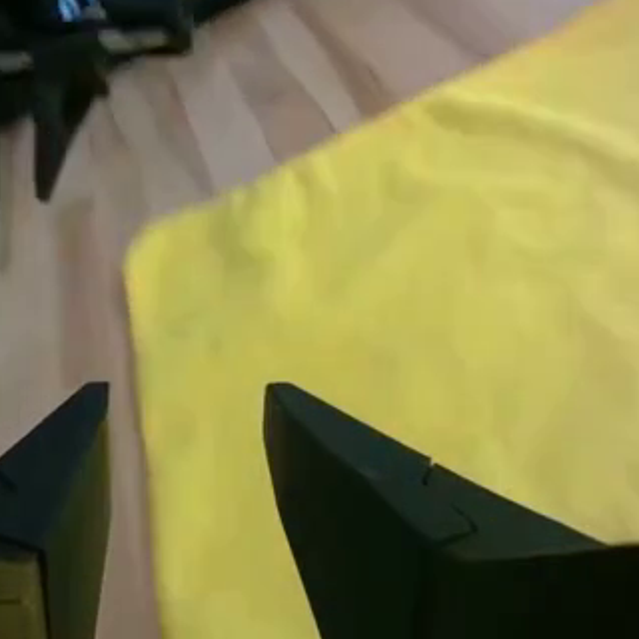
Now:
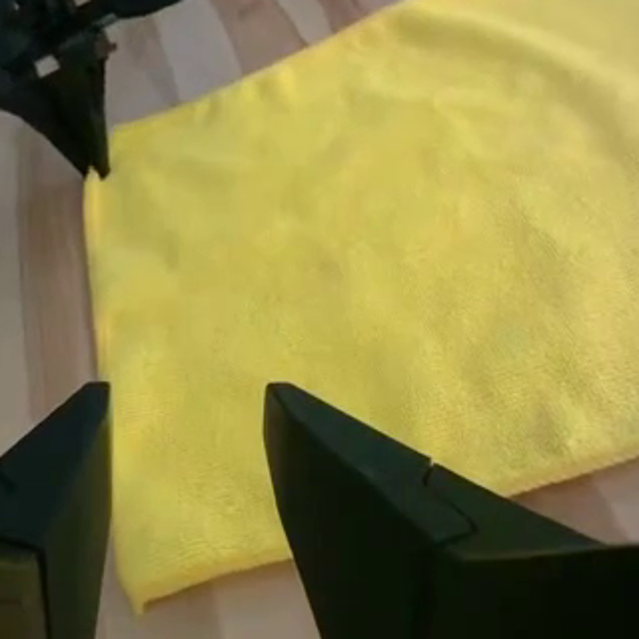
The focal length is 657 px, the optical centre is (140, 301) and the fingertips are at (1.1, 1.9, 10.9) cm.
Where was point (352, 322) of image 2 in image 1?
[403, 418]
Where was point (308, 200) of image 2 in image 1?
[351, 290]
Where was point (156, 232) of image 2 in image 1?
[198, 323]
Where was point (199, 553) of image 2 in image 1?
out of view
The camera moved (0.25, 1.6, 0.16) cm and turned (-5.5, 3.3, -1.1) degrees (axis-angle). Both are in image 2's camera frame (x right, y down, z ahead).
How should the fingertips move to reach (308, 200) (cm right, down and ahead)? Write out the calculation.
Same point in image 1: (351, 290)
Lens distortion: small
With the camera's turn undone = (351, 290) rotated by (5.5, -3.3, 1.1) degrees = (312, 231)
Disparity in y = 231 − 200 = 31 px
Pixels from centre = 231 − 301 = -70 px
Depth = (focal length × move down − pixels from centre × move ahead) ÷ disparity = (657 × 1.6 − (-70) × 0.16) ÷ 31 = (1051.2 − (-11.2)) ÷ 31 = 1062.4 ÷ 31 = 34.3 cm
Right of the camera = (x − centre x) × depth ÷ focal length = (308 − 140) × 34.3 ÷ 657 = 8.8 cm
Down from the camera = (y − centre y) × depth ÷ focal length = (200 − 301) × 34.3 ÷ 657 = -5.3 cm
From the fingertips = (right, down, depth) − fingertips = (8.8, -5.3, 34.3) − (1.1, 1.9, 10.9) = (7.7, -7.2, 23.4) cm
Between the fingers? no
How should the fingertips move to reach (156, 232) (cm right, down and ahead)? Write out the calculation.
Same point in image 1: (198, 323)
Lens distortion: small
With the camera's turn undone = (198, 323) rotated by (5.5, -3.3, 1.1) degrees = (160, 261)
Disparity in y = 261 − 232 = 29 px
Pixels from centre = 261 − 301 = -40 px
Depth = (focal length × move down − pixels from centre × move ahead) ÷ disparity = (657 × 1.6 − (-40) × 0.16) ÷ 29 = (1051.2 − (-6.4)) ÷ 29 = 1057.6 ÷ 29 = 36.5 cm
Right of the camera = (x − centre x) × depth ÷ focal length = (156 − 140) × 36.5 ÷ 657 = 0.9 cm
Down from the camera = (y − centre y) × depth ÷ focal length = (232 − 301) × 36.5 ÷ 657 = -3.8 cm
From the fingertips = (right, down, depth) − fingertips = (0.9, -3.8, 36.5) − (1.1, 1.9, 10.9) = (-0.2, -5.7, 25.6) cm
Between the fingers? no
